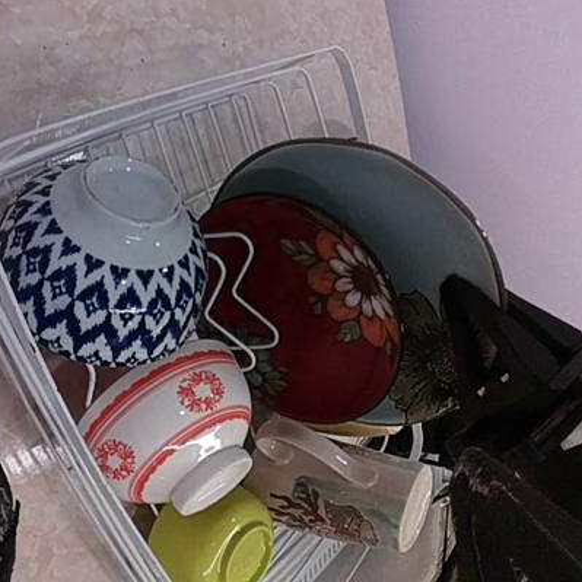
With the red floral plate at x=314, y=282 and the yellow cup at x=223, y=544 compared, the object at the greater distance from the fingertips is the yellow cup.
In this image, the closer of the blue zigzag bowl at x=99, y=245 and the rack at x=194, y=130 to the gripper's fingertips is the blue zigzag bowl.
